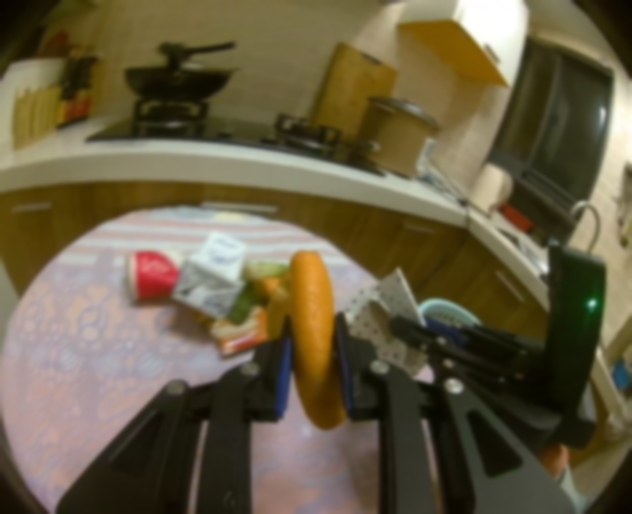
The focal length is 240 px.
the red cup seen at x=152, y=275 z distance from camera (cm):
20.6
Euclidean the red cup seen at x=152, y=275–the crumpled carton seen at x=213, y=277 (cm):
8.1
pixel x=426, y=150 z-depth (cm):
66.9
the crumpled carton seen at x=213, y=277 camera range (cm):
19.1
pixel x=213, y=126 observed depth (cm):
51.6
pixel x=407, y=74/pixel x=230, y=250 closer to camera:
pixel x=230, y=250
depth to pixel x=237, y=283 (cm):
19.8
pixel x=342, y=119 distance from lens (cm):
88.1
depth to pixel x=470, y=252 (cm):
73.6
